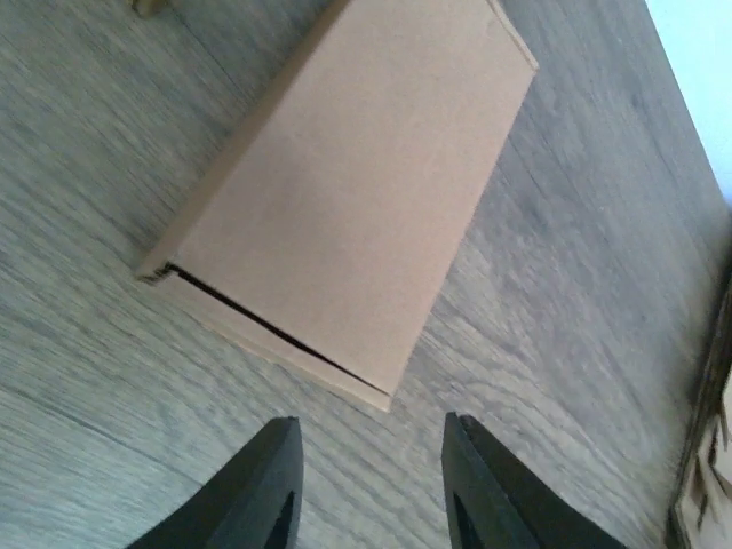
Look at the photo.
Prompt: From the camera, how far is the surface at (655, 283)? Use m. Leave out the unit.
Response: 0.411

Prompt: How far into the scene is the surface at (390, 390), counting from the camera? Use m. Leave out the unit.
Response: 0.162

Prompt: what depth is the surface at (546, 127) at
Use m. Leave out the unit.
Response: 0.313

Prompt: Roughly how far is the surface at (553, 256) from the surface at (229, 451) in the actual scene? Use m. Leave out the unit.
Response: 0.244

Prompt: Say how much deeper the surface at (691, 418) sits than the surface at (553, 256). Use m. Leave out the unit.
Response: 0.134

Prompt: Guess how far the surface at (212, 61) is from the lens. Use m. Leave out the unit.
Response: 0.179

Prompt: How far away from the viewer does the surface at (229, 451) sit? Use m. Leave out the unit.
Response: 0.180

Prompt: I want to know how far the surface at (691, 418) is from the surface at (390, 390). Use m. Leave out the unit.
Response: 0.440

